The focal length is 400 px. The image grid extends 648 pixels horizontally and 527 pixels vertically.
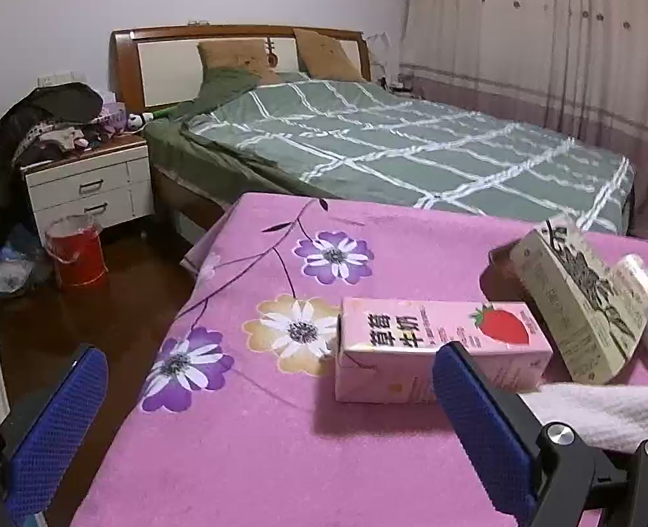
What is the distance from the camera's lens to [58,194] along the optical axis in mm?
1385

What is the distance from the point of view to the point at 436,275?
1.045 ft

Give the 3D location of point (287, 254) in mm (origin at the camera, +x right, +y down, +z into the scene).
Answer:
(-30, -7, 325)

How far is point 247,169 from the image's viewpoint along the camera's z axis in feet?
4.056

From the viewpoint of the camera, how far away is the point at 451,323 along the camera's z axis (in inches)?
8.51

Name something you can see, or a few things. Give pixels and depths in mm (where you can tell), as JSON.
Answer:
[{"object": "green checked cover", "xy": [399, 148], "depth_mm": 1386}, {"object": "red bucket", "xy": [76, 251], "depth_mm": 1368}, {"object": "pink strawberry milk carton", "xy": [438, 351]}, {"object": "crumpled white tissue", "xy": [603, 409]}, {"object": "beige carton", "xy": [576, 299], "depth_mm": 224}, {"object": "pink flowered cloth", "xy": [282, 494], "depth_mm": 161}]

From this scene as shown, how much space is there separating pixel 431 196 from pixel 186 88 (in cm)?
161.1

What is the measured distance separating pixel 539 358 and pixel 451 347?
0.404 ft

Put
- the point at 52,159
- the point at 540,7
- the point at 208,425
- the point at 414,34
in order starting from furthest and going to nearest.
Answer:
the point at 414,34 → the point at 540,7 → the point at 52,159 → the point at 208,425

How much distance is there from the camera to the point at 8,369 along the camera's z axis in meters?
1.022

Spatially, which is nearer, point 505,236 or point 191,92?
point 505,236

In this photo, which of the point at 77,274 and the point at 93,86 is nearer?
the point at 77,274

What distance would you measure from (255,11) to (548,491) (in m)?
2.641

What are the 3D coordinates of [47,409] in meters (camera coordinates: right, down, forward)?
(-0.060, 0.034, 0.070)

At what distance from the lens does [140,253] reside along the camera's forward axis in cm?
171.0

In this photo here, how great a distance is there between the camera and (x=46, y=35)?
1361mm

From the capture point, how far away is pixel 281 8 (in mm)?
2233

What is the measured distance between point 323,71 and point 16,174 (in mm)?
1910
